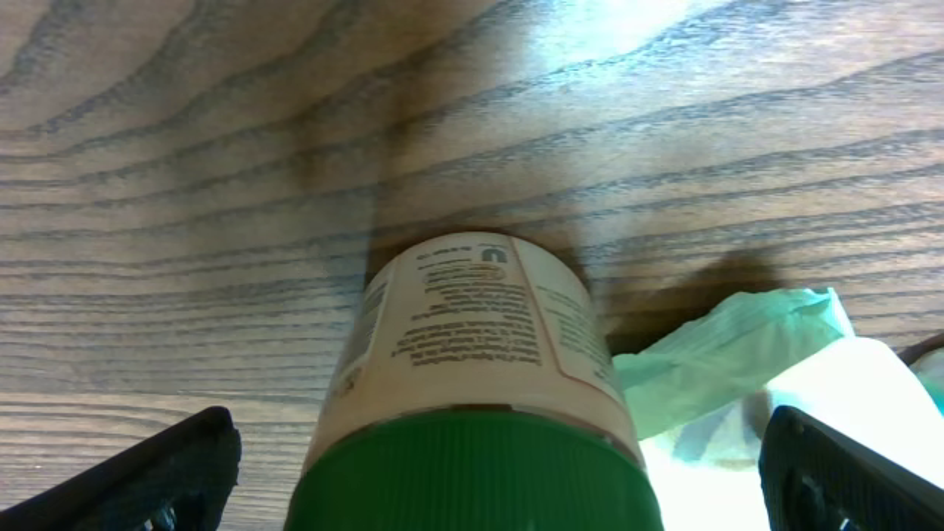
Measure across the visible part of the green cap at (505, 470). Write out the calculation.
Physical span ≈ 5.2 cm
Edges: (310, 470), (639, 470)
Span in pixels = 639 - 310 = 329 px
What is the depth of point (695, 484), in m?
0.111
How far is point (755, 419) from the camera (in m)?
0.087
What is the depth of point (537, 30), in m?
0.101
